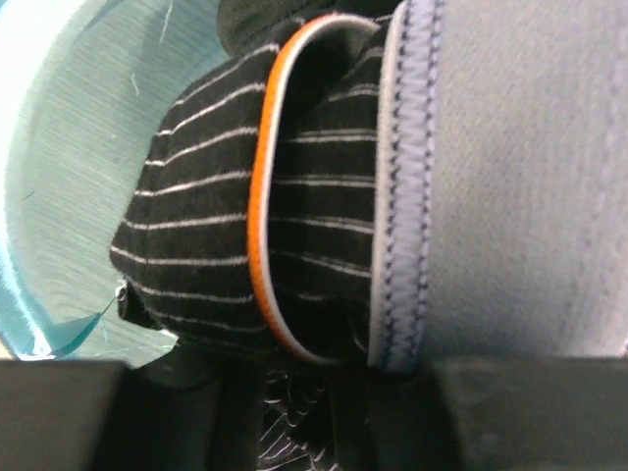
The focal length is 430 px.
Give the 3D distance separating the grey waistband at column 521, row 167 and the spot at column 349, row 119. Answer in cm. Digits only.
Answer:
2.4
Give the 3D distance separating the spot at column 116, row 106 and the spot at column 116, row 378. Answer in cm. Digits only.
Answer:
15.0
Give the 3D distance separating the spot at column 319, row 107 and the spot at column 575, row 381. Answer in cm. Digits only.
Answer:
4.9
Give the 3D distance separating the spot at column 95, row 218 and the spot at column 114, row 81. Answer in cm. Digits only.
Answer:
5.7
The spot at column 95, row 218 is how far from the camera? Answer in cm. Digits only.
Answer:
17.7
